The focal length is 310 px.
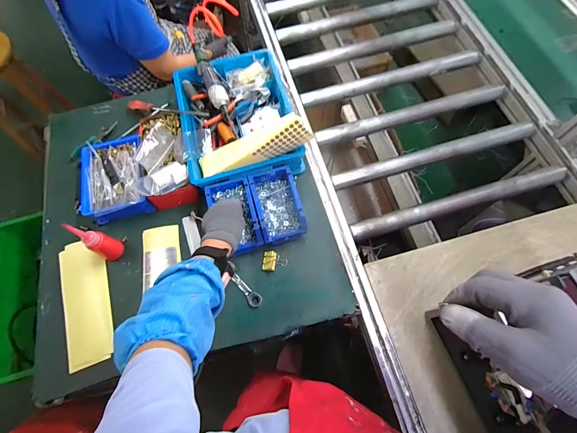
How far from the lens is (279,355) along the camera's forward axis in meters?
1.301

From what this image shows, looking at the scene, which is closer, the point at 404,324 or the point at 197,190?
the point at 404,324

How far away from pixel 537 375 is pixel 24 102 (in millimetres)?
1803

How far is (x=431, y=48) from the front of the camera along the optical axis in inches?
68.40

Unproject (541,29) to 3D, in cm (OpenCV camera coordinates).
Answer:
(84.1, -62.1, 101.3)

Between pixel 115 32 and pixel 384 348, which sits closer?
pixel 384 348

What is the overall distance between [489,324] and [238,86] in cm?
81.1

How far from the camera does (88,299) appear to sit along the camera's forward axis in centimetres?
71.1

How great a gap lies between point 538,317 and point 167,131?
804 mm

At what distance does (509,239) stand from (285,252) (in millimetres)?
535

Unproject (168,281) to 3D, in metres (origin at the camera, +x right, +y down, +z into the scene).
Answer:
(-0.177, 0.096, 0.452)

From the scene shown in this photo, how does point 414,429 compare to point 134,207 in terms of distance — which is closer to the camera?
point 414,429

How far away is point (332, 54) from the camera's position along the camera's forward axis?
1.038 metres

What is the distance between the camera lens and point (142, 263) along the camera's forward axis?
27.70 inches

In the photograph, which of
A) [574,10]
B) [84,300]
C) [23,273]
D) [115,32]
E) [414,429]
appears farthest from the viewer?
[23,273]

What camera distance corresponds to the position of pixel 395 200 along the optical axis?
1.014 m

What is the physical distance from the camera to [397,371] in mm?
627

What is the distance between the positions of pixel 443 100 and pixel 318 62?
42.0cm

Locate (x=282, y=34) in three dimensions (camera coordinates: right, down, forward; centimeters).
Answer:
(-2.1, -62.4, 104.7)

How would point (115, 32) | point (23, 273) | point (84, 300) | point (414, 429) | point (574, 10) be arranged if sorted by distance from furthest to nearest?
point (23, 273) > point (574, 10) > point (115, 32) > point (84, 300) > point (414, 429)

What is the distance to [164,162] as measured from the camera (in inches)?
29.24

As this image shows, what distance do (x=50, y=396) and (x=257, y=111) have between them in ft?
2.508

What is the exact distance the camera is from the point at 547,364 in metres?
0.209
